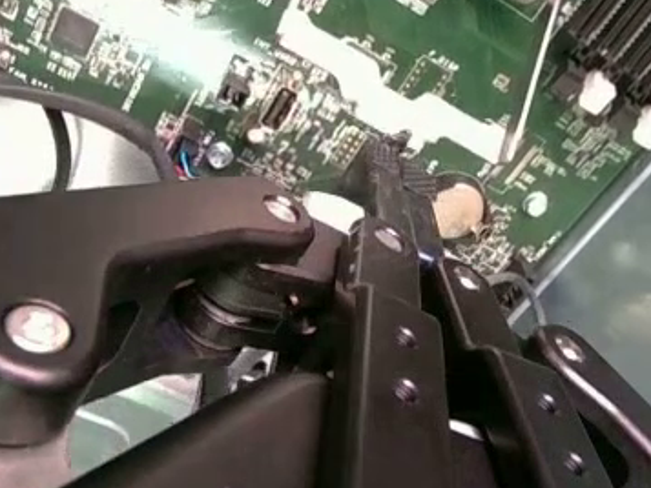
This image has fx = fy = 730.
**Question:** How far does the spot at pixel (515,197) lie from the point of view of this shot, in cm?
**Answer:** 22.9 cm or so.

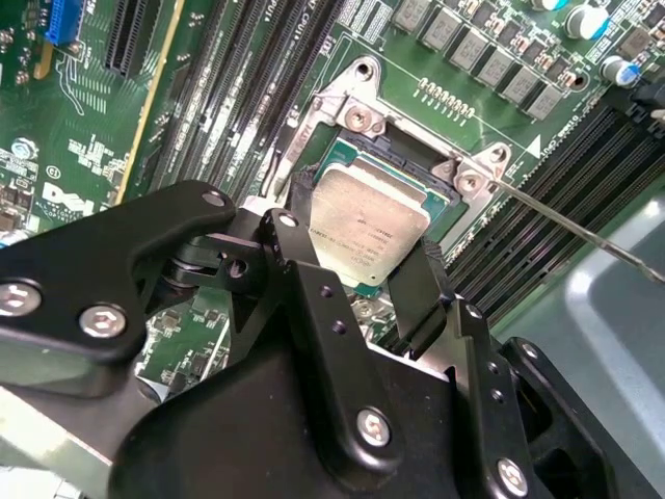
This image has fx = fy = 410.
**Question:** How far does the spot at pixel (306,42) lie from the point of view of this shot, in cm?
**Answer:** 12.6 cm or so.

